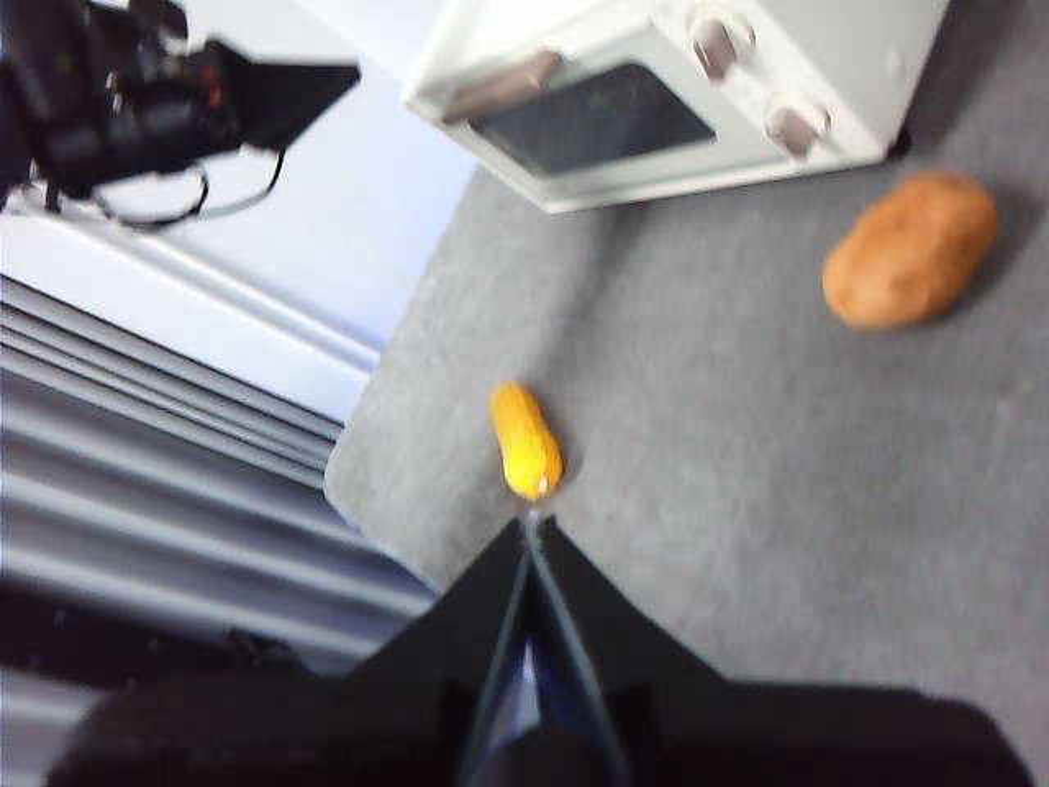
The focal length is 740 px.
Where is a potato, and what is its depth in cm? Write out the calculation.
Position in the image: (912, 253)
Edge pixels: (864, 214), (961, 292)
Apparent size = √((961 - 864)² + (292 - 214)²) = 124 px
True size ≈ 6.3 cm
Distance from the camera = focal length × true size / apparent size = 740 × 6.3 / 124 = 37.6 cm
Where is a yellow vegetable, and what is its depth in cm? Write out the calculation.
Position in the image: (530, 450)
Edge pixels: (499, 446), (551, 434)
Apparent size = √((551 - 499)² + (446 - 434)²) = 53 px
True size ≈ 4.4 cm
Distance from the camera = focal length × true size / apparent size = 740 × 4.4 / 53 = 61.4 cm
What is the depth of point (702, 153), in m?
0.521
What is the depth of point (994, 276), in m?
0.387
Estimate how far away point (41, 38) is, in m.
0.376
